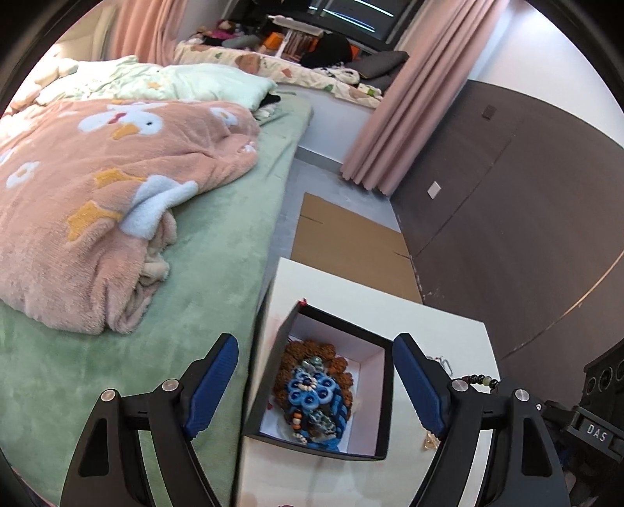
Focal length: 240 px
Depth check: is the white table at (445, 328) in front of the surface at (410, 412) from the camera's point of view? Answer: No.
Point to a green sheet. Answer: (218, 265)
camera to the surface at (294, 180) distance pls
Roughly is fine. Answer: About 1367 millimeters.
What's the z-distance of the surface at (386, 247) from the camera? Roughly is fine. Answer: About 1280 millimeters.
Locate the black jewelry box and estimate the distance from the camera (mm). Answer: (384, 394), 185 millimeters
